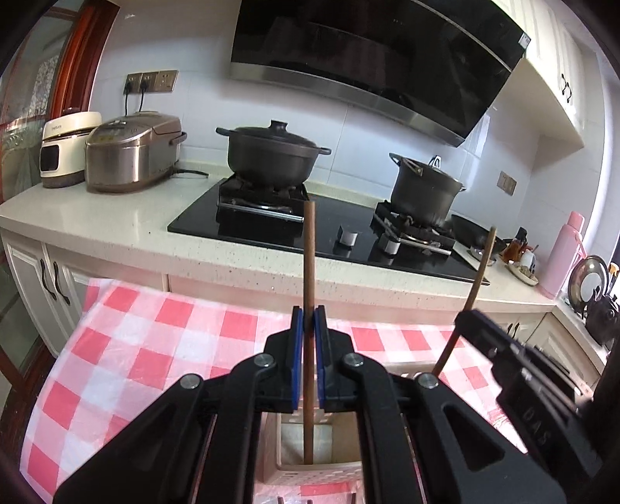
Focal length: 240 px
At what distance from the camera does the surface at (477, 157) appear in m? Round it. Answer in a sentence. The camera is 0.88 m from the surface at (477, 157).
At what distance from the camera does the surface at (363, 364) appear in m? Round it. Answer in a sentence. The camera is 0.07 m from the surface at (363, 364).
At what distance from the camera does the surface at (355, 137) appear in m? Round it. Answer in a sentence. The camera is 0.82 m from the surface at (355, 137).
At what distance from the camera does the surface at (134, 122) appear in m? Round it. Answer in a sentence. The camera is 0.43 m from the surface at (134, 122).
